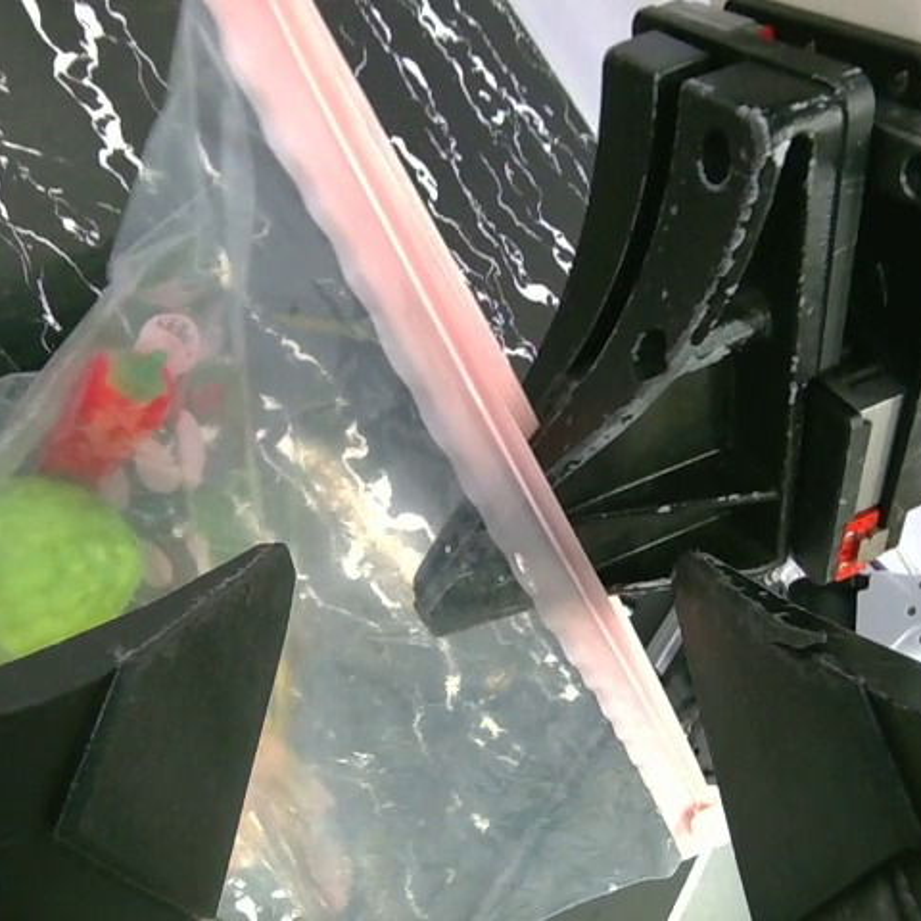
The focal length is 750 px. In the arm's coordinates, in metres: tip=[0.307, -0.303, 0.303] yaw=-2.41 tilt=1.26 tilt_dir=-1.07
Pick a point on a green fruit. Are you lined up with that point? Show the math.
Green fruit: pixel (25, 561)
Where the gripper would land, going straight down: (455, 571)
Error right in the picture ≈ -0.068 m
Error up in the picture ≈ 0.022 m
Picture right, in the arm's axes = (cos(yaw), sin(yaw)) = (cos(-2.41), sin(-2.41)) = (-0.744, -0.668)
Picture up, in the arm's axes = (-sin(yaw), cos(yaw)) = (0.668, -0.744)
Move = error right × picture right + error up × picture up = -0.068 × (-0.744, -0.668) + 0.022 × (0.668, -0.744) = (0.065, 0.029) m
New position = tip + move = (0.307, -0.303) + (0.065, 0.029) = (0.372, -0.274) m
Distance to move = √(0.065² + 0.029²) = 0.071 m
Lined up (within 0.02 m)? 0.071 ≥ 0.02, so no
